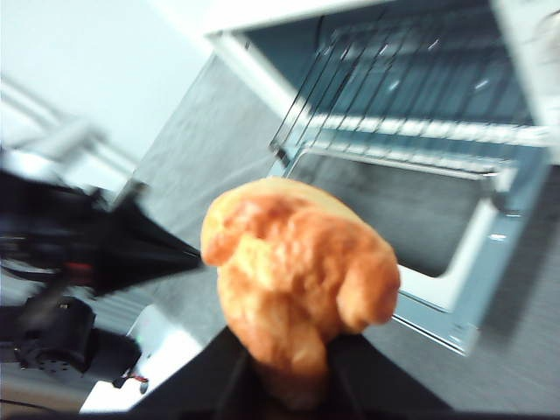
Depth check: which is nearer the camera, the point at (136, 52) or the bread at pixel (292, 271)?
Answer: The bread at pixel (292, 271)
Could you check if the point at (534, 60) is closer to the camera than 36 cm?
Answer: Yes
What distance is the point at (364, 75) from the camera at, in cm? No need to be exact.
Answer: ~48 cm
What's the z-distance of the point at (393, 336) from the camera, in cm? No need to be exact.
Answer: ~34 cm
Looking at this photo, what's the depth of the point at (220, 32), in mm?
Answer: ~375 mm
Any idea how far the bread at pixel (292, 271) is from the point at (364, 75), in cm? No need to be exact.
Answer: ~45 cm
